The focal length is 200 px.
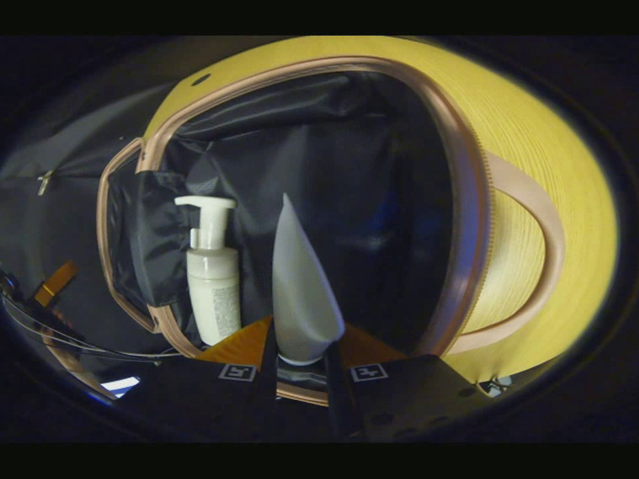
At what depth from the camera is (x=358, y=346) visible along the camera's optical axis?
10.0 cm

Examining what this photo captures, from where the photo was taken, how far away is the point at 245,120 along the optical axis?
15.0 centimetres

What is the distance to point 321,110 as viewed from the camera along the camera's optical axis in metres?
0.142

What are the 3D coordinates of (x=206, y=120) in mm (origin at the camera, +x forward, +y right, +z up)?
(143, -110, 147)

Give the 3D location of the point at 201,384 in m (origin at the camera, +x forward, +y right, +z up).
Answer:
(0.047, -0.045, -0.065)

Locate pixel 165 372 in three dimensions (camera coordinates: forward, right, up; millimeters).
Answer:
(46, -66, -65)

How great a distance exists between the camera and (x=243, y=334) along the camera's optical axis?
0.348 feet

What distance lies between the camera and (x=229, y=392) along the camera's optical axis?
0.155 ft

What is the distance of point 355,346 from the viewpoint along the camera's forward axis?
3.95 inches

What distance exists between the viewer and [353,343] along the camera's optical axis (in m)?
0.104

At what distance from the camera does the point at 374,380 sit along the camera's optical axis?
60 mm

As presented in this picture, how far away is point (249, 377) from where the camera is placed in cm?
6.0
